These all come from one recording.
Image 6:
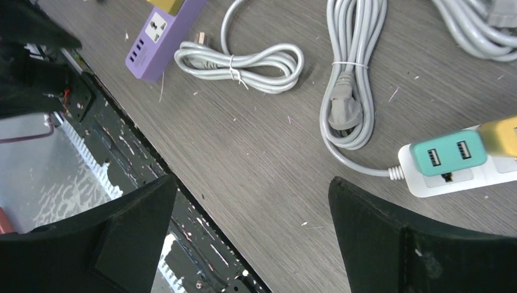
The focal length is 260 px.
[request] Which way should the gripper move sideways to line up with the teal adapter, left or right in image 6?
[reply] right
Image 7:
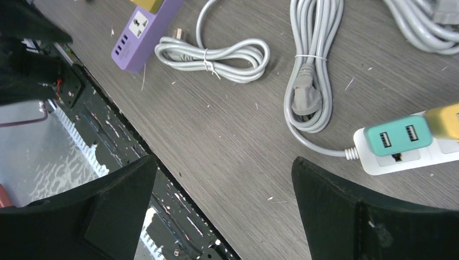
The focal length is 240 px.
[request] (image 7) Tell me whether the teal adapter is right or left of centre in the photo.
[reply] right
